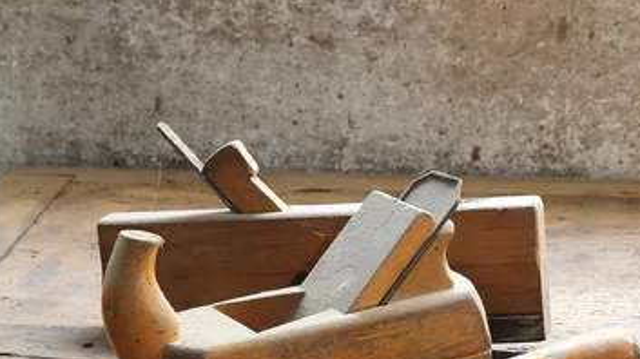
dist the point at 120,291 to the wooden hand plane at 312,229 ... 0.24 meters
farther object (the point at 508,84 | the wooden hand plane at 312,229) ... the point at 508,84
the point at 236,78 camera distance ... 2.02 meters
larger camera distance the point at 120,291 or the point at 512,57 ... the point at 512,57
